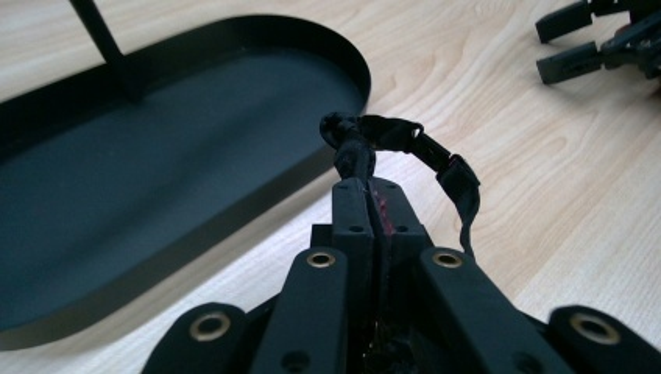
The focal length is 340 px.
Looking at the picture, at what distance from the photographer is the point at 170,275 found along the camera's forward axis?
18.0 cm

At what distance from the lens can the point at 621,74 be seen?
29.8 centimetres

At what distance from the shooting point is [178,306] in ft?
0.568

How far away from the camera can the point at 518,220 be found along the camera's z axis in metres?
0.209

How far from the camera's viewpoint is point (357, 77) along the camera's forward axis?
10.41 inches

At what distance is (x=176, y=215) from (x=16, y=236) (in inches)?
3.45

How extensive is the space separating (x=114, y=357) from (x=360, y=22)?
325 mm

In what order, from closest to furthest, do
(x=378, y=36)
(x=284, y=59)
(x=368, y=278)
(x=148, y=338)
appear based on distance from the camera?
(x=368, y=278), (x=148, y=338), (x=284, y=59), (x=378, y=36)

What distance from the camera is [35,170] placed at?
0.215 metres

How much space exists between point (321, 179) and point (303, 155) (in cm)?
2.4

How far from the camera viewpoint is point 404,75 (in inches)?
11.23

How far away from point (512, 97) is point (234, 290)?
25.6 centimetres

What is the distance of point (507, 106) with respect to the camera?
0.268 m

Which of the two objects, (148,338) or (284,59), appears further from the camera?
(284,59)

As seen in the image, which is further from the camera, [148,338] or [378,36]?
[378,36]

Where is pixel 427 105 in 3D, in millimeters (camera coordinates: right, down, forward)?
(78, -64, 265)

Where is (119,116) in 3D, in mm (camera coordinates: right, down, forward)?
(-153, -51, 244)
